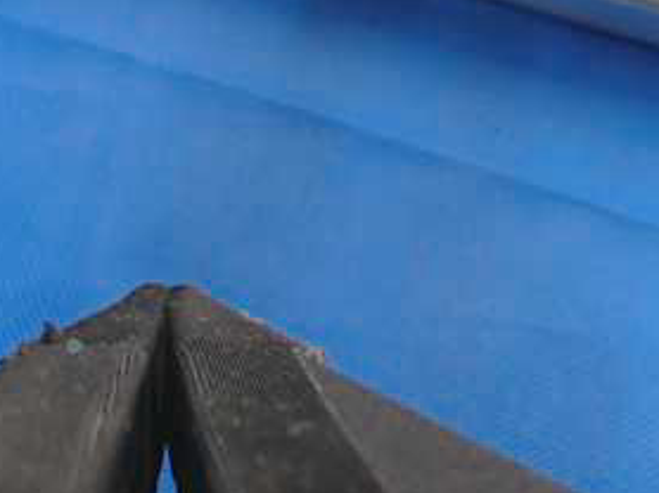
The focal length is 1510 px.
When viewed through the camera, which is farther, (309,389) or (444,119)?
(444,119)

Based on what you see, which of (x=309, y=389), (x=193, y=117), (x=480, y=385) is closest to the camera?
(x=309, y=389)

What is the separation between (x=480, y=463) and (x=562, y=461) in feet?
0.556

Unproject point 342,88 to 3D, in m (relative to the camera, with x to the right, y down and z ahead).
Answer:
(0.002, -0.031, 0.299)

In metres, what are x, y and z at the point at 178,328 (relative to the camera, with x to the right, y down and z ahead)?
(-0.014, 0.007, 0.136)

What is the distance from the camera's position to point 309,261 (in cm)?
27.3

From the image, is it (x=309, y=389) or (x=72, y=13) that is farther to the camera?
(x=72, y=13)

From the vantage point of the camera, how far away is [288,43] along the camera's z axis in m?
0.305

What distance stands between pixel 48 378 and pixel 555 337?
171mm

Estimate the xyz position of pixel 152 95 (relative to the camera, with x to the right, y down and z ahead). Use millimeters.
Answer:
(-34, -29, 291)

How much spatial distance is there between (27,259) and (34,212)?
1.1 centimetres

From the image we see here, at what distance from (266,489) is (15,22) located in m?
0.228

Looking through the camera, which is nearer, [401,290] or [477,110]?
[401,290]

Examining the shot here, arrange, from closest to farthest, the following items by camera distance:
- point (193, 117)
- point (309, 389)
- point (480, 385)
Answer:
point (309, 389) → point (480, 385) → point (193, 117)

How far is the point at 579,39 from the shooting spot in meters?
0.317

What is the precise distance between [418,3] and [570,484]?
0.368 feet

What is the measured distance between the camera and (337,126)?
29.3 cm

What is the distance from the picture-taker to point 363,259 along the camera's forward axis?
10.82 inches

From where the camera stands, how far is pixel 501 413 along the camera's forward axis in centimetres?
25.9

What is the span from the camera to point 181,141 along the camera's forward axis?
0.285 m

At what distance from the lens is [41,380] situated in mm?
110

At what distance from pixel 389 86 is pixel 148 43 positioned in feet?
0.159

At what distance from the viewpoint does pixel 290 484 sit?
0.087 metres
